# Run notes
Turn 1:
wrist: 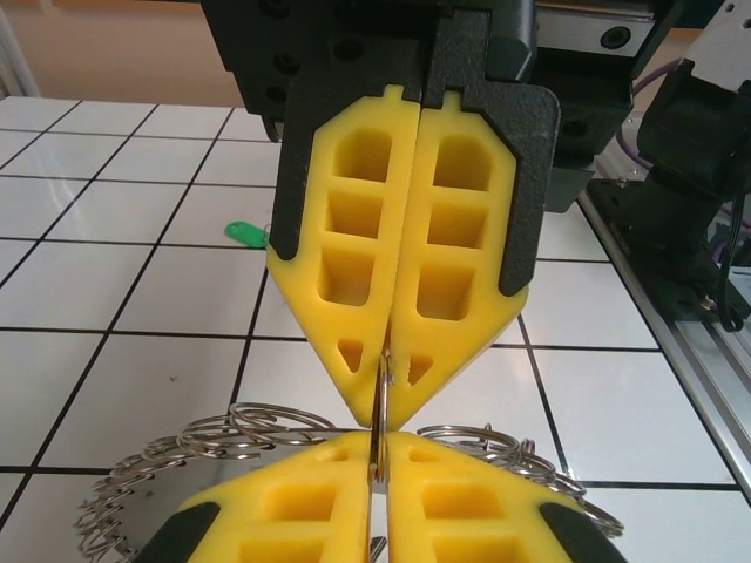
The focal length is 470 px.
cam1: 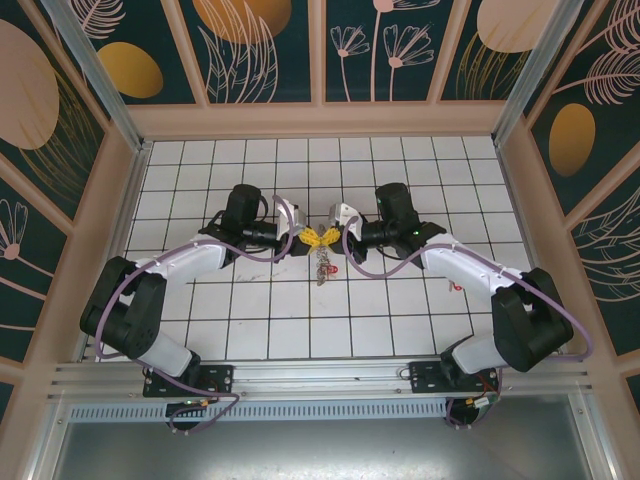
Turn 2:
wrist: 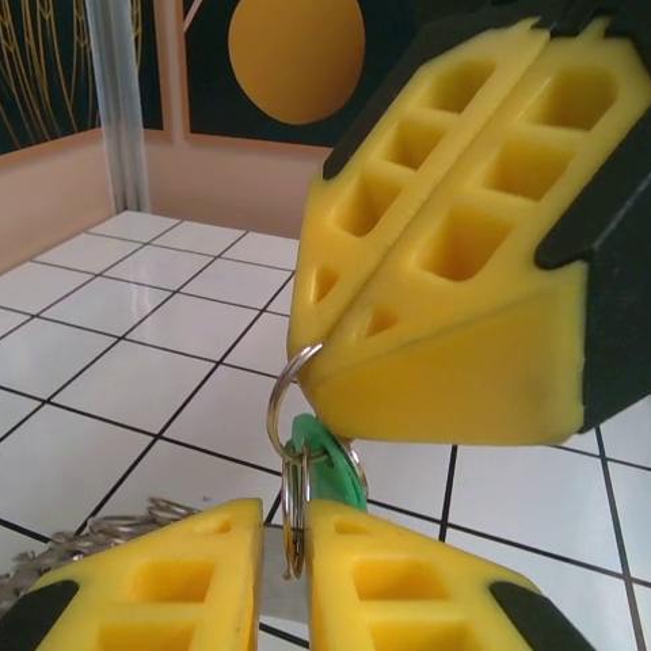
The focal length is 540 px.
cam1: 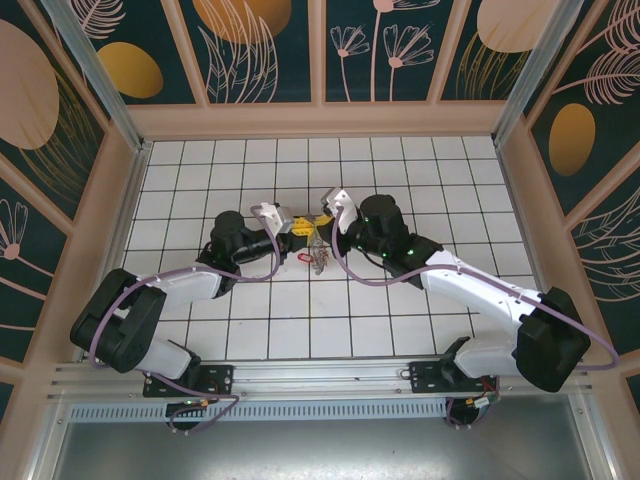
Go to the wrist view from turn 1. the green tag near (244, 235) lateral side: Left
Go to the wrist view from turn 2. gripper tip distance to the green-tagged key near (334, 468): 13 millimetres
